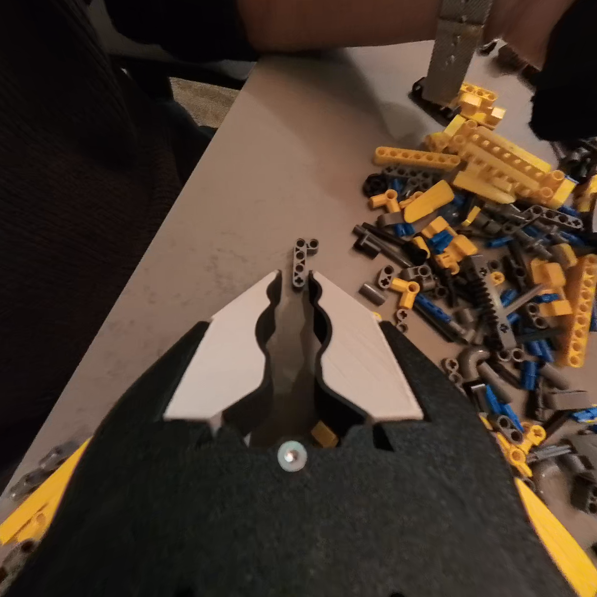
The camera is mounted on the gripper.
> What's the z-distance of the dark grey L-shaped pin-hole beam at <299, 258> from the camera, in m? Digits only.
0.158
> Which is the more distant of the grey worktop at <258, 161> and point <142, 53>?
point <142, 53>
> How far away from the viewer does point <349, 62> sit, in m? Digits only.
0.194
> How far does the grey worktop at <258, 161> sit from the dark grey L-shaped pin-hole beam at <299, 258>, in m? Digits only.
0.077
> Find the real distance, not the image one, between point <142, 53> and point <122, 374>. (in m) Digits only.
0.330
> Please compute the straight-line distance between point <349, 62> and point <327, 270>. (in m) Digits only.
0.170
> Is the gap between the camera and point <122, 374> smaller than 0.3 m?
Yep
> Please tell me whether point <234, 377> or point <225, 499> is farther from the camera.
point <234, 377>
